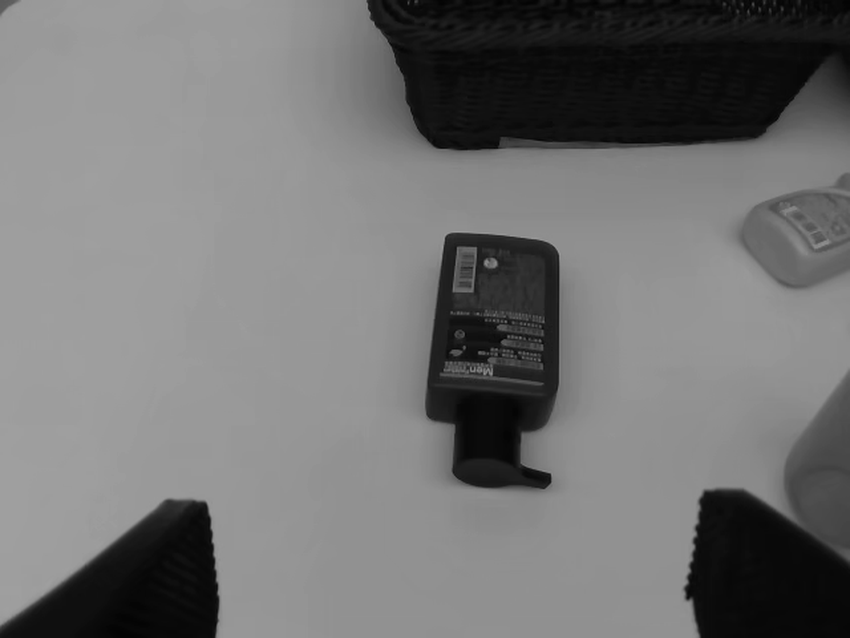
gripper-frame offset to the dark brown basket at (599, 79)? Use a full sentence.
In the end effector's own frame, reaching the dark brown basket at (599, 79) takes a move of 9.7 cm right, 2.2 cm up and 38.7 cm forward.
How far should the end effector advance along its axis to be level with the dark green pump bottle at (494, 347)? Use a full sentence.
In the pointing direction, the distance still to close between the jaws and the dark green pump bottle at (494, 347) is 25.9 cm.
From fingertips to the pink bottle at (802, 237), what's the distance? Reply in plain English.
Straight-line range from the fingertips to the pink bottle at (802, 237): 38.6 cm.
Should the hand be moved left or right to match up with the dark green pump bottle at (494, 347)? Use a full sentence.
Relative to the end effector, the dark green pump bottle at (494, 347) falls on the right.
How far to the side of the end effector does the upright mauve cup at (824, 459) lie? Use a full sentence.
For the fingers to line up with the upright mauve cup at (824, 459), the hand should shift 17.0 cm right.
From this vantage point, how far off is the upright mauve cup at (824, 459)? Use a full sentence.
The distance between the camera and the upright mauve cup at (824, 459) comes out to 35.8 cm.
